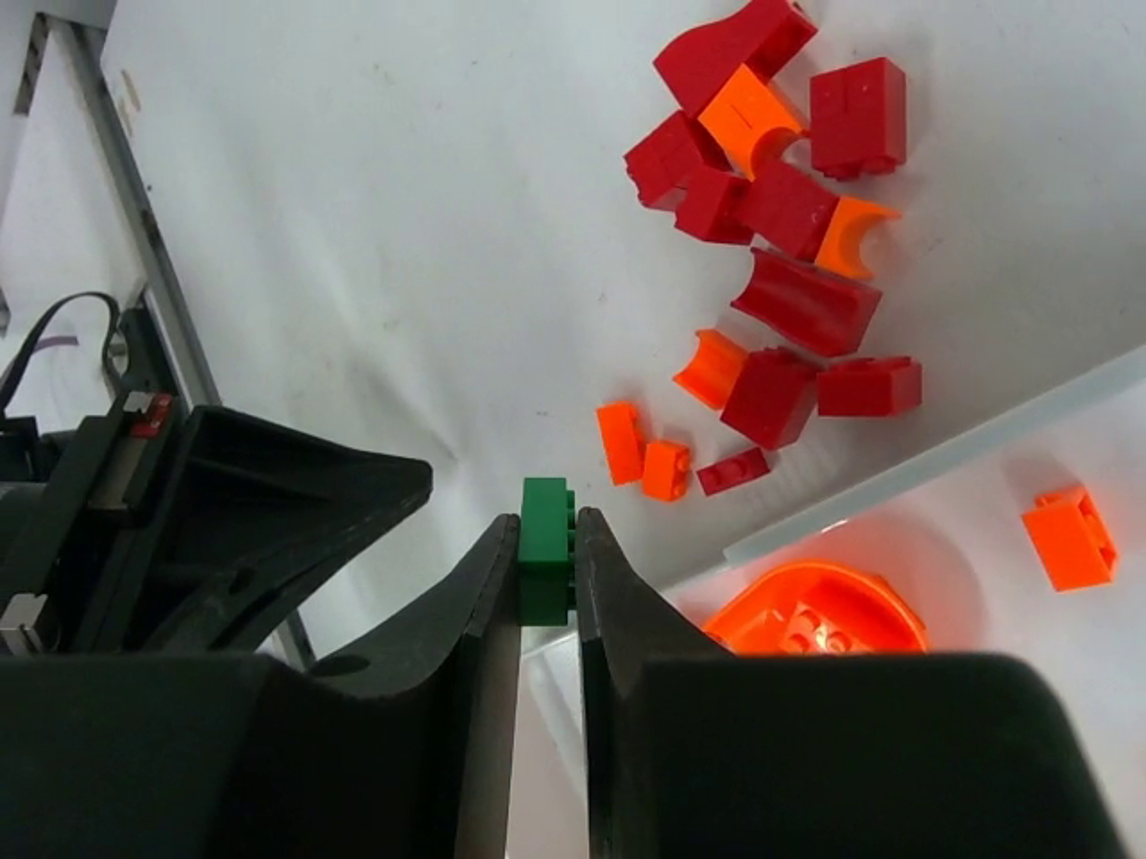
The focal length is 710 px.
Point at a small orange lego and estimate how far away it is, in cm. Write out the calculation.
Pixel: (1077, 550)
Edge pixels: (1050, 494), (1093, 586)
Size in the image = sqrt((1093 - 1050)^2 + (586 - 494)^2) = 102 px
True size ≈ 1.8 cm
Distance = focal length * true size / size in the image = 710 * 1.8 / 102 = 12.5 cm
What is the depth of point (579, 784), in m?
0.248
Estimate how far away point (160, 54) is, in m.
0.378
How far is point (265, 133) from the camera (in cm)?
32.2
